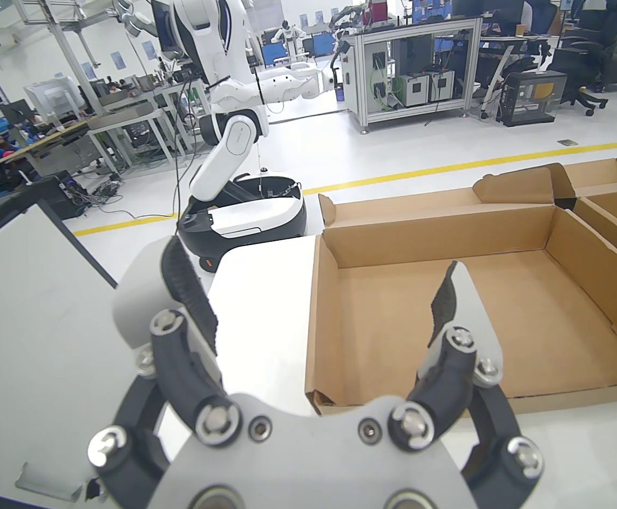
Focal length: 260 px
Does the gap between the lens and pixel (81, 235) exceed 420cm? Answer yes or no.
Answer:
No
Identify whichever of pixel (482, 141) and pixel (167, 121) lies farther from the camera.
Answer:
Pixel (167, 121)
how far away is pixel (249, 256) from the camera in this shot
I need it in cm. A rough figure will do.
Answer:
About 46cm
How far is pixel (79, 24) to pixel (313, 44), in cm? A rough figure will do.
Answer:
About 323cm
